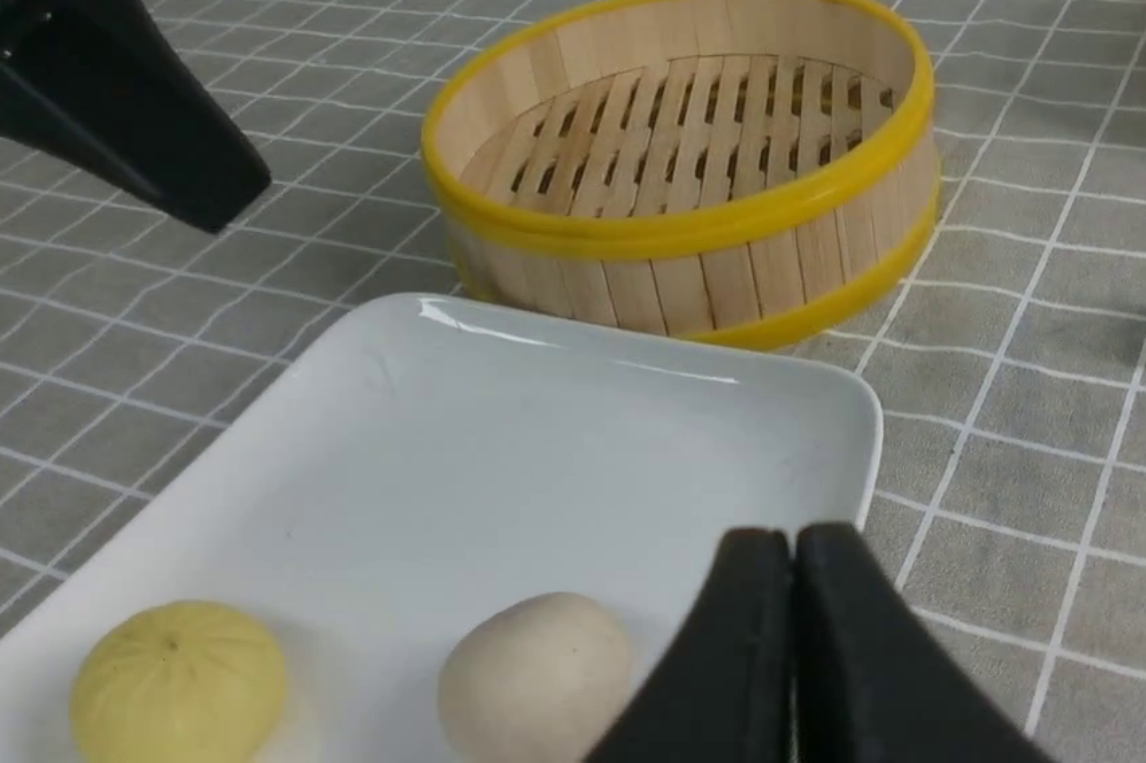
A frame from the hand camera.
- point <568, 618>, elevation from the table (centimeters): 5.5
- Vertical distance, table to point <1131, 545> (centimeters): 0.0
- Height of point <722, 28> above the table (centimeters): 5.3
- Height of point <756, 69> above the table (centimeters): 3.7
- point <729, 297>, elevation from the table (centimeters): 3.4
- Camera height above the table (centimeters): 30.1
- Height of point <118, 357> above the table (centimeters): 0.0
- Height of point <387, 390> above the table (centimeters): 1.9
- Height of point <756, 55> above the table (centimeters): 3.9
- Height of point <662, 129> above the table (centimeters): 3.6
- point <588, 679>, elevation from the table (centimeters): 5.2
